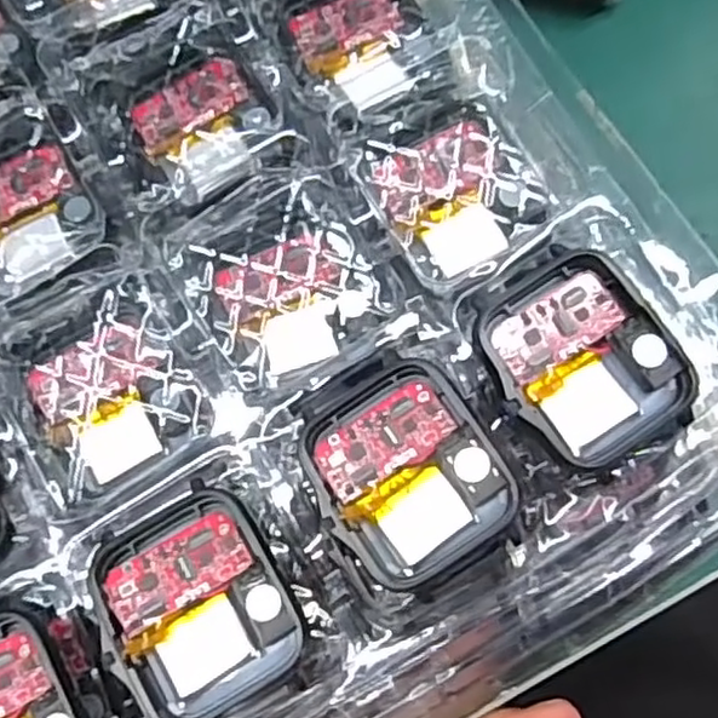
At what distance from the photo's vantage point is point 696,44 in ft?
0.906

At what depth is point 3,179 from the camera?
215 millimetres

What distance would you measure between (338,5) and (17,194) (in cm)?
9.9

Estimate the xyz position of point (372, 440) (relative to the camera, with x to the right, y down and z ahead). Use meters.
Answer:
(0.003, 0.018, 0.176)

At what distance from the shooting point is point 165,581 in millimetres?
171

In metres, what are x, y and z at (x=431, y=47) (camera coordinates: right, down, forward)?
(0.020, -0.083, 0.216)

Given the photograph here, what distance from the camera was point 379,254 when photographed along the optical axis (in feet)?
0.643

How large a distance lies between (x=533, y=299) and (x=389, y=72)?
8.0 centimetres

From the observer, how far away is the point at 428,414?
0.176 meters

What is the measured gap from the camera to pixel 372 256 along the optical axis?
0.642 ft

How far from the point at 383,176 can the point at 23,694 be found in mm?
143

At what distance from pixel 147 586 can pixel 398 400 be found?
0.221 ft

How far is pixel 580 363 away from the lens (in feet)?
0.579

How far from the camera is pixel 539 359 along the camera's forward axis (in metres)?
0.174

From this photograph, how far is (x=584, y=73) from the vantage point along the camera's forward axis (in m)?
0.282

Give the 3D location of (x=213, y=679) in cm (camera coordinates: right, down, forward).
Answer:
(-3.0, 6.7, 16.6)
